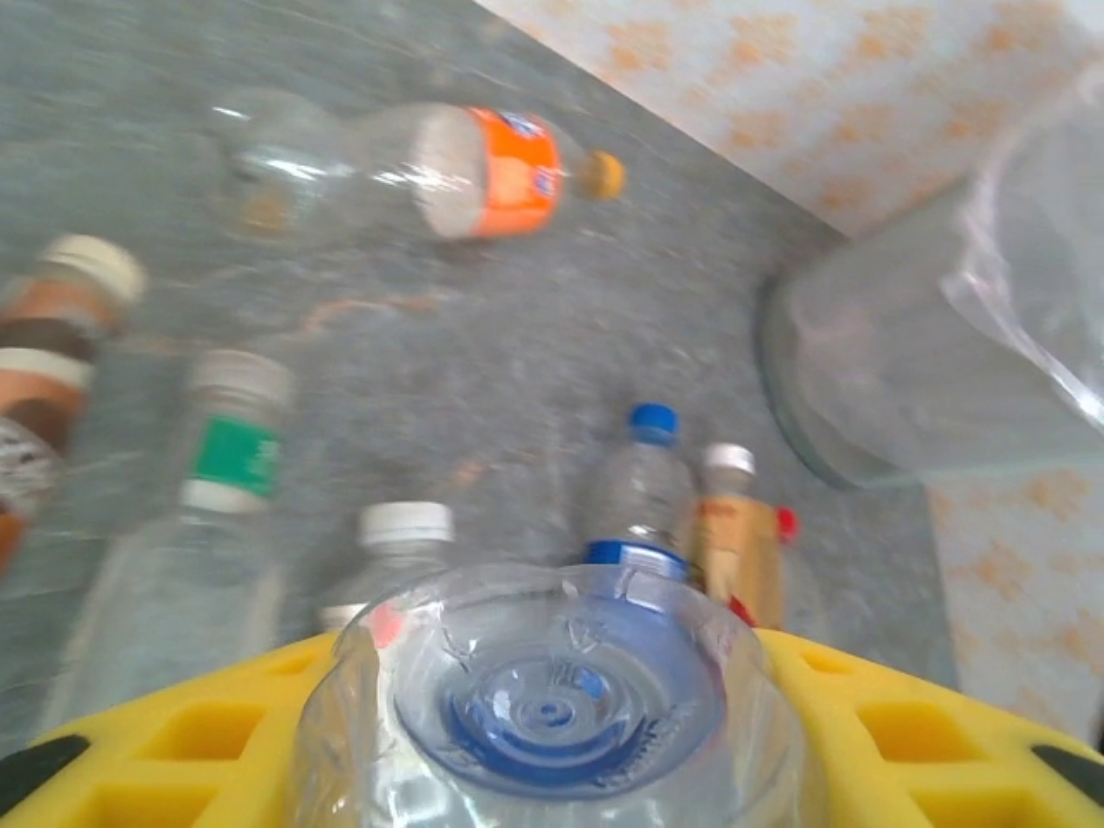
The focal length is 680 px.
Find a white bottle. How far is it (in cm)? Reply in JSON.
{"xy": [185, 599], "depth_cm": 27.8}
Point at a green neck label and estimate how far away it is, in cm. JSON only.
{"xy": [238, 452], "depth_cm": 26.0}
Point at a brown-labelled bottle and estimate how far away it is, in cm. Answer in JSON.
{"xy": [59, 311], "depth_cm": 24.3}
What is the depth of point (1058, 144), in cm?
40.6
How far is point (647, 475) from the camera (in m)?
0.403
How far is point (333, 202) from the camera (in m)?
0.316
